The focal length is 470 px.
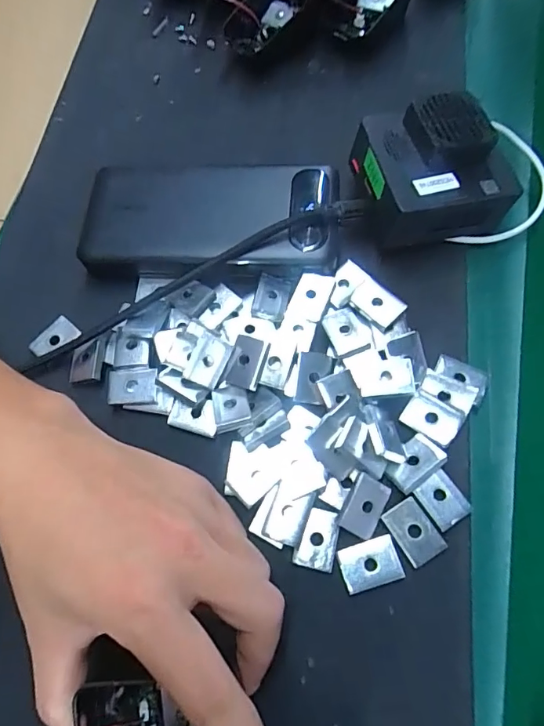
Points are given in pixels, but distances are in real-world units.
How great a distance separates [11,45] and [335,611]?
1096mm

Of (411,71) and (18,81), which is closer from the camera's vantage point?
(411,71)

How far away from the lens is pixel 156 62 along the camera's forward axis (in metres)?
0.37

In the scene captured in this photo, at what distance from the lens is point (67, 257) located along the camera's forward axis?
332 mm

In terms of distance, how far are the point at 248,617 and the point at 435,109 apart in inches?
10.68

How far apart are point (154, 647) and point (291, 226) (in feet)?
0.69

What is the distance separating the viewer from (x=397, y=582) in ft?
0.74

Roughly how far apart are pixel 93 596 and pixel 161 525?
33 mm

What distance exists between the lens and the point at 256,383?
255mm

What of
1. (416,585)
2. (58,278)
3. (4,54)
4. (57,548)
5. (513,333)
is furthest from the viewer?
(4,54)

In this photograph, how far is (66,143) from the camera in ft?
1.13

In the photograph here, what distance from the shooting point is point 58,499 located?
18.7 cm

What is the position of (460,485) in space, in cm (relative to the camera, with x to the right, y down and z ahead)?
(9.4, 6.1, 23.6)

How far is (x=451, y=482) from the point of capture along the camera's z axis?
9.25 inches

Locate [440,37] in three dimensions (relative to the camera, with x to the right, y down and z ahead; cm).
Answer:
(12.5, -24.0, 34.8)

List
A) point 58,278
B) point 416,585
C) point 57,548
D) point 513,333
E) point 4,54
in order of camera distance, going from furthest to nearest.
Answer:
point 4,54
point 58,278
point 513,333
point 416,585
point 57,548

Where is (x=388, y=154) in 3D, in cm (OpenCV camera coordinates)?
(6.6, -11.8, 26.7)

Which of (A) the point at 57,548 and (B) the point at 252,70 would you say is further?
(B) the point at 252,70

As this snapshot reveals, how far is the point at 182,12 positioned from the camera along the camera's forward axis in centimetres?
37.7

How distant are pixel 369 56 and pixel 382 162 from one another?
0.467ft

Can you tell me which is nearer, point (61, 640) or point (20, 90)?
point (61, 640)

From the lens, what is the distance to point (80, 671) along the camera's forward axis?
0.19 metres

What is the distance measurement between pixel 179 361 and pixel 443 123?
0.19 metres
